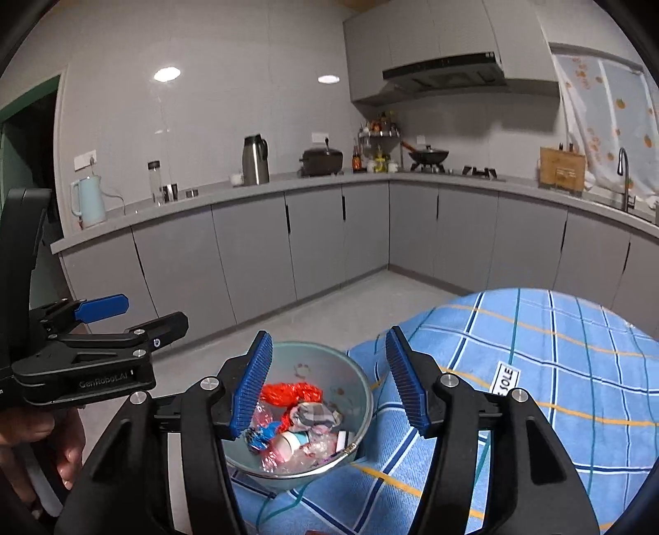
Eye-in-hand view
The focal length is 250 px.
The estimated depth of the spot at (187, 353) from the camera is 117.2 cm.
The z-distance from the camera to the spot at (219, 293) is 119.4 cm.
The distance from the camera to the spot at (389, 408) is 23.5 cm.
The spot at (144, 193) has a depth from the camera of 125.3 cm.
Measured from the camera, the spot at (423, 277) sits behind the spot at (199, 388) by 166.2 cm.
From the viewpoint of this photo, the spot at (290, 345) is 37.5 cm away.
